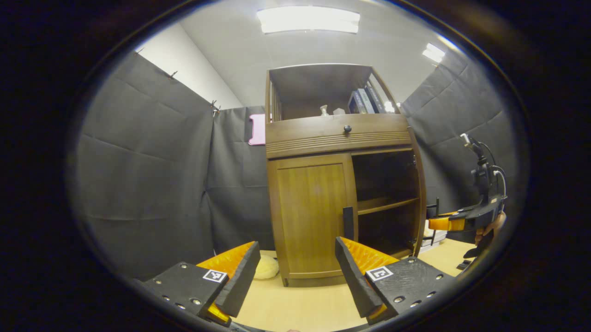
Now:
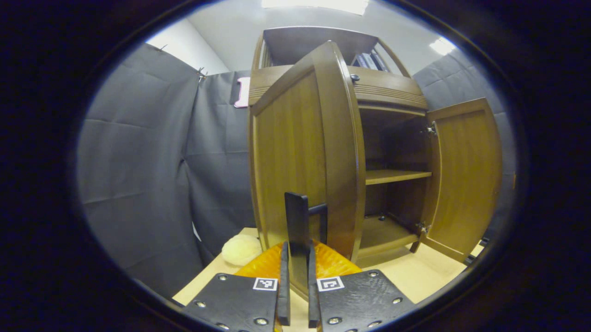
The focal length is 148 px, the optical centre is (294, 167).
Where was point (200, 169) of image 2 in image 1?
[221, 200]
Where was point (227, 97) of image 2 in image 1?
[241, 135]
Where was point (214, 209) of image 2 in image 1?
[232, 234]
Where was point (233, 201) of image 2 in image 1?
[250, 228]
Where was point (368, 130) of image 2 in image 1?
[366, 163]
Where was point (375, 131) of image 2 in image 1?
[373, 162]
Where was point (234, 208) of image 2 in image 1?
[251, 234]
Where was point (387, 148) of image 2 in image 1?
[386, 177]
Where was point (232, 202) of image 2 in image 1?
[250, 229]
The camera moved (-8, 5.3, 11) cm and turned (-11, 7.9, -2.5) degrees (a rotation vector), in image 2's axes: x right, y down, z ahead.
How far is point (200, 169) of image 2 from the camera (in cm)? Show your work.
Same point in image 1: (221, 200)
Lens distortion: too large to triangulate
Depth ≈ 85.1 cm
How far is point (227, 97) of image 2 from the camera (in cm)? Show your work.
Same point in image 1: (241, 135)
Lens distortion: too large to triangulate
Depth ≈ 98.3 cm
